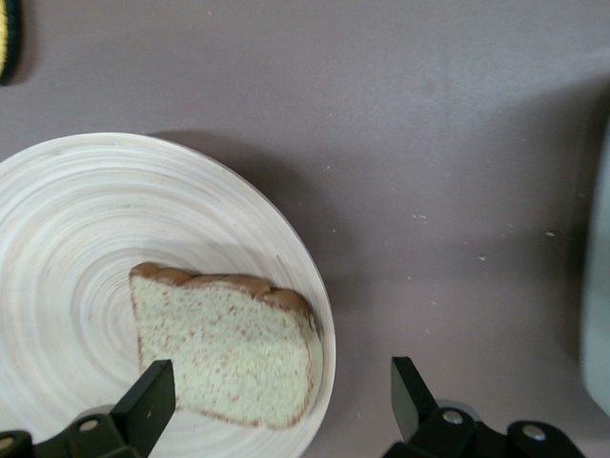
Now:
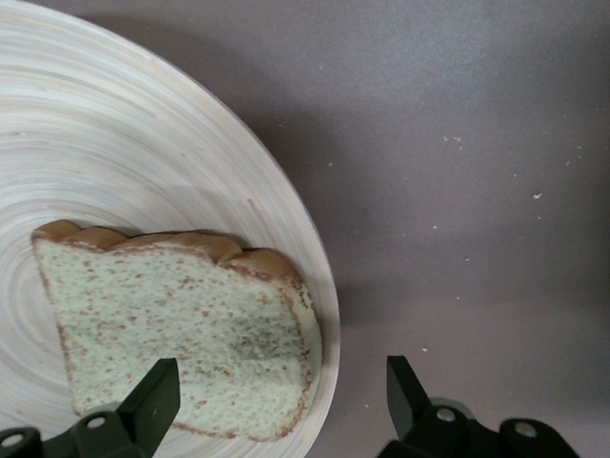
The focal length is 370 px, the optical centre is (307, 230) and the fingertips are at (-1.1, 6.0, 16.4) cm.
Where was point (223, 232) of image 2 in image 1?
[258, 276]
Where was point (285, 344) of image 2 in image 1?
[297, 356]
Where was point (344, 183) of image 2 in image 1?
[343, 244]
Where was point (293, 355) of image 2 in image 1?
[302, 364]
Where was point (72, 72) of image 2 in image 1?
[172, 173]
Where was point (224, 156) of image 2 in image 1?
[262, 228]
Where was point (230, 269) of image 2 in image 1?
[262, 302]
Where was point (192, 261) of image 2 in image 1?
[237, 295]
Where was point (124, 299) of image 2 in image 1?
[187, 319]
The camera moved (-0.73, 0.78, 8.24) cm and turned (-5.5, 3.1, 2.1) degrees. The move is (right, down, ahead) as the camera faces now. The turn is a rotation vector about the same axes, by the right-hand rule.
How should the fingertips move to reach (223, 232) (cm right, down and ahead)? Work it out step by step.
Same point in image 1: (258, 276)
Lens distortion: small
Corrected for the turn = (258, 276) rotated by (5.5, -3.1, -2.1) degrees = (239, 243)
Disparity in x = 239 - 223 = 16 px
Pixels from centre = 239 - 307 = -68 px
Depth = (focal length · move right - pixels from centre · move ahead) / disparity = (370 · (-0.73) - (-68) · 8.24) / 16 = (-270.1 - (-560.32)) / 16 = 290.22 / 16 = 18.1 cm
Right of the camera = (x - centre x) · depth / focal length = (223 - 307) · 18.1 / 370 = -4.1 cm
Down from the camera = (y - centre y) · depth / focal length = (232 - 230) · 18.1 / 370 = 0.1 cm
From the fingertips = (right, down, depth) - fingertips = (-4.1, 0.1, 18.1) - (-1.1, 6.0, 16.4) = (-3.0, -5.9, 1.7) cm
If I closed now, would that point be between the fingertips? no
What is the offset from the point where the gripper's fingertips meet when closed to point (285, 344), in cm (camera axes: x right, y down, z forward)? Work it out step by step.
Same point in image 1: (297, 356)
Lens distortion: small
Corrected for the turn = (297, 356) rotated by (5.5, -3.1, -2.1) degrees = (281, 318)
Disparity in y = 318 - 344 = -26 px
Pixels from centre = 318 - 230 = 88 px
Depth = (focal length · move down - pixels from centre · move ahead) / disparity = (370 · 0.78 - 88 · 8.24) / (-26) = (288.6 - 725.12) / (-26) = -436.52 / (-26) = 16.8 cm
Right of the camera = (x - centre x) · depth / focal length = (285 - 307) · 16.8 / 370 = -1.0 cm
Down from the camera = (y - centre y) · depth / focal length = (344 - 230) · 16.8 / 370 = 5.2 cm
From the fingertips = (right, down, depth) - fingertips = (-1.0, 5.2, 16.8) - (-1.1, 6.0, 16.4) = (0.1, -0.8, 0.4) cm
If I closed now, would that point be between the fingertips? maybe
